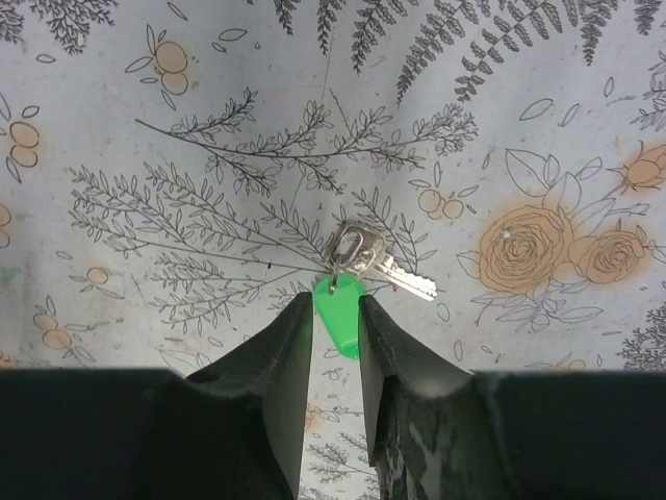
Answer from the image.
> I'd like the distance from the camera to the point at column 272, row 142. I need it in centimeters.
It's roughly 14.7 centimetres from the lens.
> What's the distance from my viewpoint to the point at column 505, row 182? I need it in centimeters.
Maybe 15.8 centimetres.
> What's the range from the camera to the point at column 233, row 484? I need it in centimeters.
5.3 centimetres from the camera.
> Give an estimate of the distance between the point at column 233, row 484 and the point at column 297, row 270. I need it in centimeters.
It comes to 12.0 centimetres.
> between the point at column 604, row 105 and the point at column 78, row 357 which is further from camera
I'd go with the point at column 78, row 357.
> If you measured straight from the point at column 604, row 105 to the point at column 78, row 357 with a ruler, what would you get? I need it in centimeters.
Around 24.3 centimetres.
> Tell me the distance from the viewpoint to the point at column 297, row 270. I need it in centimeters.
Maybe 17.1 centimetres.
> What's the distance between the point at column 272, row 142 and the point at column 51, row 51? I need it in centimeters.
Looks like 7.6 centimetres.
